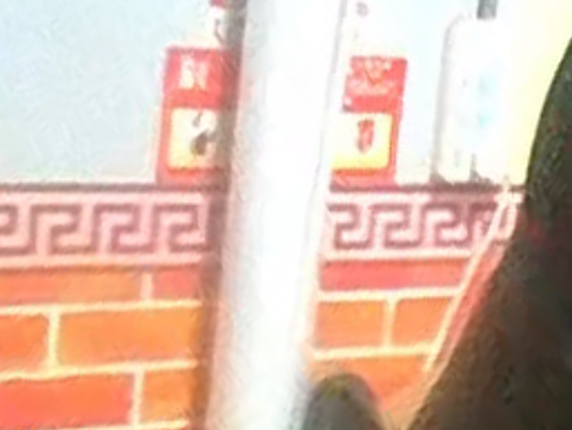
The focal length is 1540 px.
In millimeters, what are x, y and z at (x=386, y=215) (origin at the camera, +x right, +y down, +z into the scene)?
(109, 0, 1670)

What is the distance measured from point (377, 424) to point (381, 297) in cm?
13.8

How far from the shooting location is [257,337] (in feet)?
5.220

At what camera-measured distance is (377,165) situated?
5.393 ft

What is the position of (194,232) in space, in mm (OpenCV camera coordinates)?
(-94, 18, 1592)

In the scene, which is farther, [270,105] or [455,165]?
[455,165]

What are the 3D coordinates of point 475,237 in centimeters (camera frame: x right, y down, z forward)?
(21.9, 2.6, 177.8)

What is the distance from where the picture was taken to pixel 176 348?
1603 millimetres

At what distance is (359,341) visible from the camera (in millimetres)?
1683

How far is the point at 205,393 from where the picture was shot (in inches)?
62.77

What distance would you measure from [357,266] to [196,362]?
200 mm

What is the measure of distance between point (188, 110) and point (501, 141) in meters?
0.389

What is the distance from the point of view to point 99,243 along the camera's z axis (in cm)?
154.7

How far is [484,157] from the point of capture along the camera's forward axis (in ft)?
5.695

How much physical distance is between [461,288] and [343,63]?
36.6 cm

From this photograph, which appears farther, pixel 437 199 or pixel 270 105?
pixel 437 199

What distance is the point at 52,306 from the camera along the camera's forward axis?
5.046 ft

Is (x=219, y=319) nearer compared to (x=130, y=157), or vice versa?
(x=219, y=319)

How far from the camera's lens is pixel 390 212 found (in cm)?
167.3

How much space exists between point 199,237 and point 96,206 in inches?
4.68

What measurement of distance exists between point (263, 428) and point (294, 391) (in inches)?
2.05
